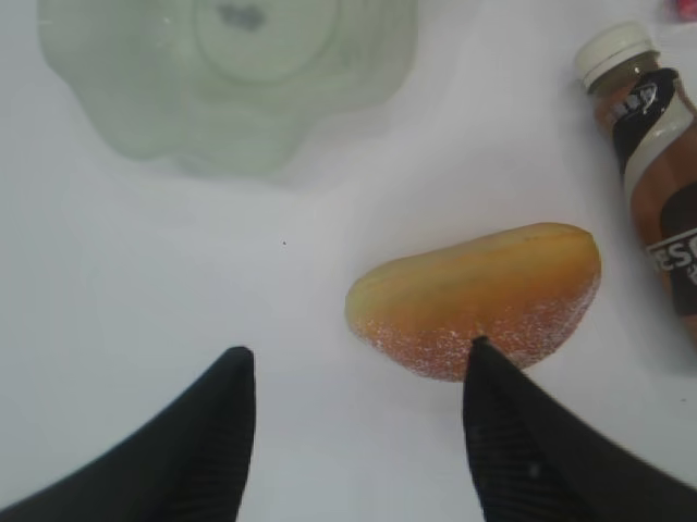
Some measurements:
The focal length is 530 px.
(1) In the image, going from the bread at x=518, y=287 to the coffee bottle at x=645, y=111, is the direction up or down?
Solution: up
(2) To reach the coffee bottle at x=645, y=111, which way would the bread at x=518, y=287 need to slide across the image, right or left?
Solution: right
